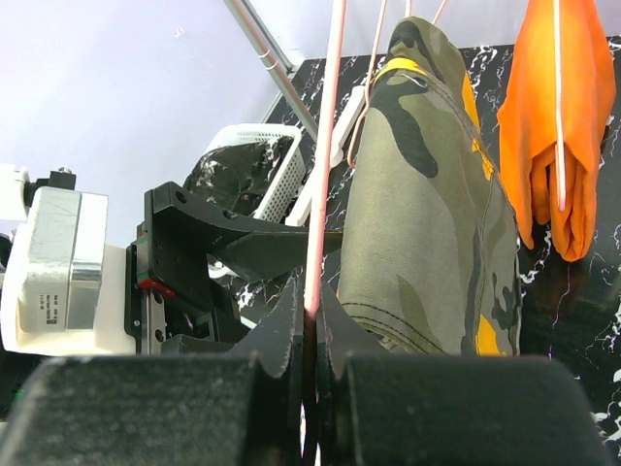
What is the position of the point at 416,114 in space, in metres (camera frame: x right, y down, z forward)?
(0.068, -0.081, 0.250)

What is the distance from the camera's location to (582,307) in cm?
48.2

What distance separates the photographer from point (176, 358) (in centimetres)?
3.4

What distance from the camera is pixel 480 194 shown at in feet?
0.908

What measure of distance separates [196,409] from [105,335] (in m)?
0.150

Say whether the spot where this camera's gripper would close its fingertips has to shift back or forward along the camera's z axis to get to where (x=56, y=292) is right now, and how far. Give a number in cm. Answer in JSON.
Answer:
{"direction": "back", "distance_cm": 1.8}

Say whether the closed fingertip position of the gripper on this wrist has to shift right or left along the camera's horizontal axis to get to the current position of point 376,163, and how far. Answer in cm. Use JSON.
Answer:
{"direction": "right", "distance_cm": 3.9}

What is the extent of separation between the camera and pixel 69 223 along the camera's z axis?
5.25 inches

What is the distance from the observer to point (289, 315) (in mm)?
101

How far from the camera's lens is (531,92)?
1.238 feet

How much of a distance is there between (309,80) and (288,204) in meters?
0.413

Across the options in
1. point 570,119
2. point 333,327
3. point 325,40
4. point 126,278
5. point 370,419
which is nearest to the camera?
point 370,419

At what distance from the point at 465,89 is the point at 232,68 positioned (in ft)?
2.726

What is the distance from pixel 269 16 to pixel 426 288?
101.1 centimetres

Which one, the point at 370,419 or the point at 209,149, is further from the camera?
the point at 209,149

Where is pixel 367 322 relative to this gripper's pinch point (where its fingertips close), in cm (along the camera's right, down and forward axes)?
(2.7, 2.1, 3.0)

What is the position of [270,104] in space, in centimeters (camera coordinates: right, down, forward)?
(-12.5, -37.7, 107.8)

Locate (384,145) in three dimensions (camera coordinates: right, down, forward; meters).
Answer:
(0.044, -0.057, 0.235)

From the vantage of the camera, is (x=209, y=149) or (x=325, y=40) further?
(x=325, y=40)

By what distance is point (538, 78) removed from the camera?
0.377 metres

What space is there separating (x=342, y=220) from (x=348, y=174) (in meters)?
0.111

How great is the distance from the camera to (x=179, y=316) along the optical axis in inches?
8.01

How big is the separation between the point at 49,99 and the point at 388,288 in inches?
32.15

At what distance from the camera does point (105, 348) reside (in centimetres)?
15.4

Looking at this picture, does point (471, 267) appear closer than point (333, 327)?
No

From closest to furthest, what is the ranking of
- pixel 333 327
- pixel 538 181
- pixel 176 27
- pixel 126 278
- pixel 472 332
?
1. pixel 333 327
2. pixel 126 278
3. pixel 472 332
4. pixel 538 181
5. pixel 176 27

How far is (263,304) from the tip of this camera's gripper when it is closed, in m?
0.602
